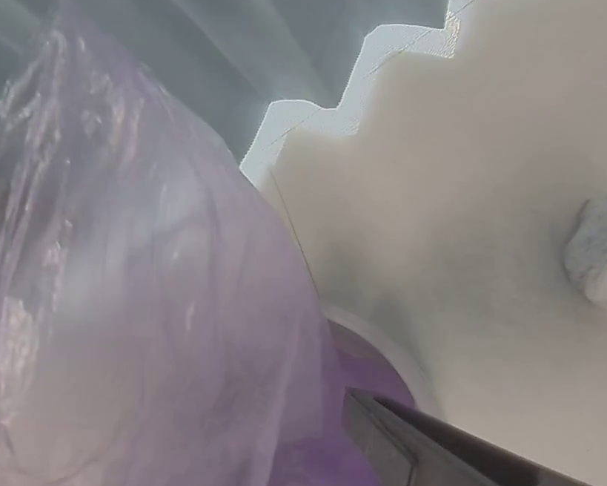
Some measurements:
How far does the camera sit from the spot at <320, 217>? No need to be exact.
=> 60 centimeters
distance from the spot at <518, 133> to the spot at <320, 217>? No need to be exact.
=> 30 centimeters
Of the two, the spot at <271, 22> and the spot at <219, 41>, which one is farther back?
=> The spot at <219, 41>
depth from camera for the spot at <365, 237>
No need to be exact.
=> 55 centimeters
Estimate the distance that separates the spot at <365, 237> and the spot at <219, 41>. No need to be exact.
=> 36 centimeters
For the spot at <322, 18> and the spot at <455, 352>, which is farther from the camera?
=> The spot at <322, 18>
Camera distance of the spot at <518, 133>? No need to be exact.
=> 49 centimeters
